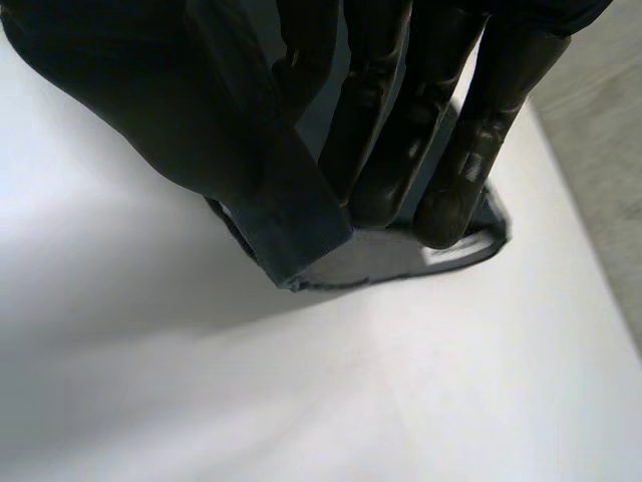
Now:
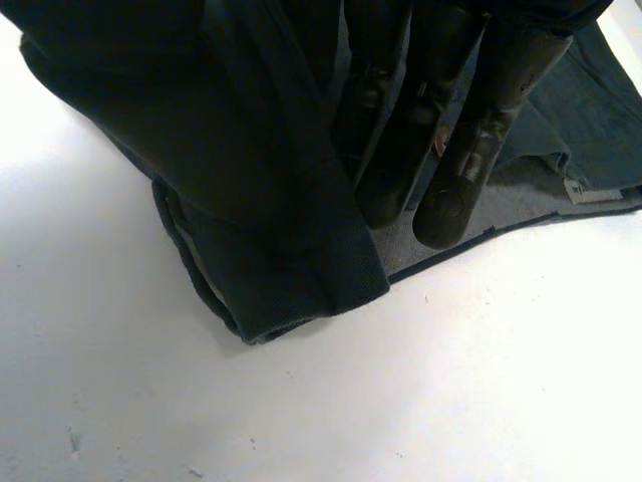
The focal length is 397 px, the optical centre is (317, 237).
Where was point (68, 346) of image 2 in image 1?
out of view
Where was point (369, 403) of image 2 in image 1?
[193, 447]
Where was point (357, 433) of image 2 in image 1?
[179, 468]
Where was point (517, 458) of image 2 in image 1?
out of view
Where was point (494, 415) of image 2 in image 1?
[294, 455]
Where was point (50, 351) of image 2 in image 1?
out of view
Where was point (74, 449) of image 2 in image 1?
out of view
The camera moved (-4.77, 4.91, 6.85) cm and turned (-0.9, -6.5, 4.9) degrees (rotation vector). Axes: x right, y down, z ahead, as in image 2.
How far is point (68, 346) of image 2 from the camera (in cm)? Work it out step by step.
In image 1: out of view, so can't triangulate
Depth: about 10.2 cm
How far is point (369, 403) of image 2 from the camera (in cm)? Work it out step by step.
In image 1: (193, 447)
Lens distortion: small
Corrected for the turn = (193, 447) rotated by (0.9, 6.5, -4.9) degrees = (259, 441)
Shift in x = 259 - 369 = -110 px
Pixels from centre = 259 - 317 = -58 px
Depth = (focal length * move right - pixels from centre * move ahead) / shift = (397 * (-4.77) - (-58) * 6.85) / (-110) = (-1893.69 - (-397.3)) / (-110) = -1496.39 / (-110) = 13.6 cm
